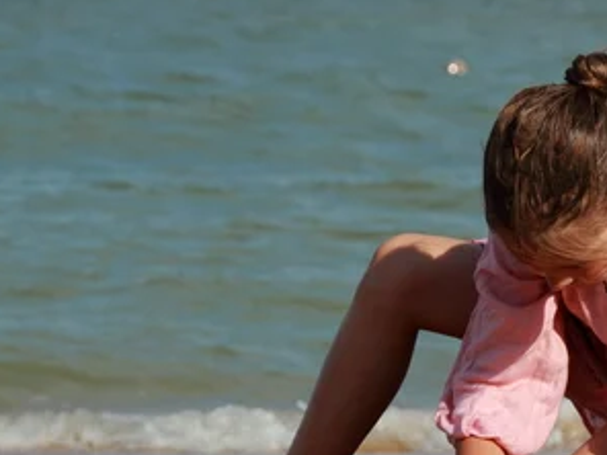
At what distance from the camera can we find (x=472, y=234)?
969 cm

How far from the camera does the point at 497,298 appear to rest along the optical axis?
3.24m

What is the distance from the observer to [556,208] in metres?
2.78

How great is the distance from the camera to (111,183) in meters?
11.2

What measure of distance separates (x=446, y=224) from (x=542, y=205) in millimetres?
7216

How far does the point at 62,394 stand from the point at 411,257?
3.54 meters

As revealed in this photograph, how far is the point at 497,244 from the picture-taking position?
3.19 metres

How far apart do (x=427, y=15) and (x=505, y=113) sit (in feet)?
80.2

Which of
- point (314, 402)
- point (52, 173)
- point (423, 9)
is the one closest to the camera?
point (314, 402)

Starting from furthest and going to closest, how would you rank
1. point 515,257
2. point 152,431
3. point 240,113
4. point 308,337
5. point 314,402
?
1. point 240,113
2. point 308,337
3. point 152,431
4. point 314,402
5. point 515,257

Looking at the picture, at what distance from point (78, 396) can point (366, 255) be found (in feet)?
9.00

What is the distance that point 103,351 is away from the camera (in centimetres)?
722

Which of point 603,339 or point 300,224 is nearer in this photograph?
point 603,339

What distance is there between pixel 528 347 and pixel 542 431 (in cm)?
16

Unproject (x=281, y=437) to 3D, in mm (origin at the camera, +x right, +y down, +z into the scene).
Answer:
(-74, 719, 6101)

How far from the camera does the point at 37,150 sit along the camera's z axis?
1260 centimetres

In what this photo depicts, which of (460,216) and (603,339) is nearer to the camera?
(603,339)

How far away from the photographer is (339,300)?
809cm

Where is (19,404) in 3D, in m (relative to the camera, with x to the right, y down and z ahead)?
(-1.05, 0.66, 6.64)

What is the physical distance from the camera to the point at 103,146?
12.8 metres

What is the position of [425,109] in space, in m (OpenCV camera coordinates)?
(0.98, -0.95, 14.39)

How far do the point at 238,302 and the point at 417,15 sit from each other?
63.0ft

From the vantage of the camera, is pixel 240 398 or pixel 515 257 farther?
pixel 240 398
